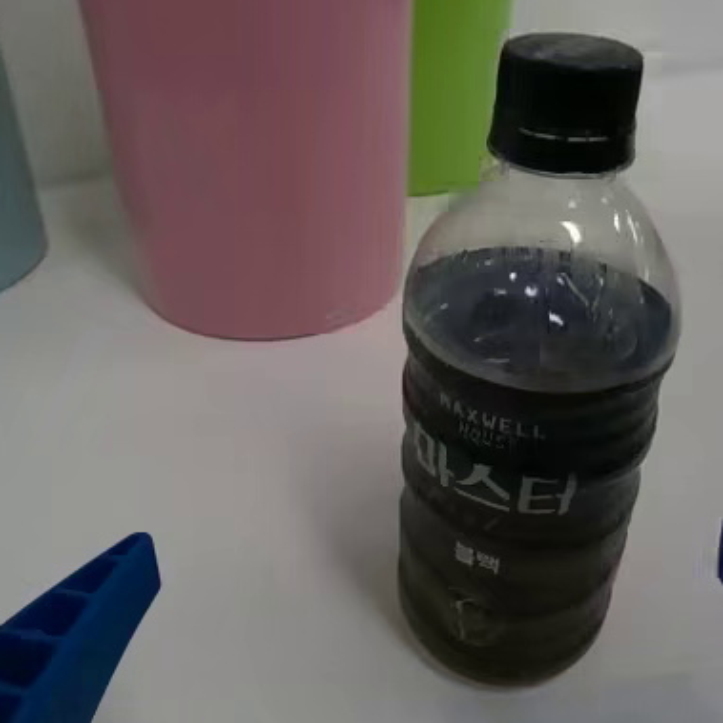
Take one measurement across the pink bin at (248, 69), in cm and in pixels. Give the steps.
Physical size ≈ 14.2 cm
Opposite edges: (94, 70), (407, 82)
Size in the image = sqrt((407 - 94)^2 + (82 - 70)^2) = 313 px
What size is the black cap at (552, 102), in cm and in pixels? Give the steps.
Physical size ≈ 2.9 cm
Opposite edges: (496, 96), (636, 112)
Size in the image = sqrt((636 - 496)^2 + (112 - 96)^2) = 141 px
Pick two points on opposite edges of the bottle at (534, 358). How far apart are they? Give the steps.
Physical size ≈ 6.3 cm
Opposite edges: (406, 357), (671, 361)
Size in the image = sqrt((671 - 406)^2 + (361 - 357)^2) = 265 px
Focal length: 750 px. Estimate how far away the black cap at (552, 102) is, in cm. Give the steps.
Distance from the camera = focal length * physical size / size in the image = 750 * 2.9 / 141 = 15.4 cm
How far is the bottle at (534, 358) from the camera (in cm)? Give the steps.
Distance from the camera = focal length * physical size / size in the image = 750 * 6.3 / 265 = 17.8 cm
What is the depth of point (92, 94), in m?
0.529
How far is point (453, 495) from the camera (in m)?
0.190
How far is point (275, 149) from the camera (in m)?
0.330
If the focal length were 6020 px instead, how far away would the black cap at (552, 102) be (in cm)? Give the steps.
Distance from the camera = focal length * physical size / size in the image = 6020 * 2.9 / 141 = 123.8 cm
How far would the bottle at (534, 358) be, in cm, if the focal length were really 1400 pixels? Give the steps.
Distance from the camera = focal length * physical size / size in the image = 1400 * 6.3 / 265 = 33.3 cm
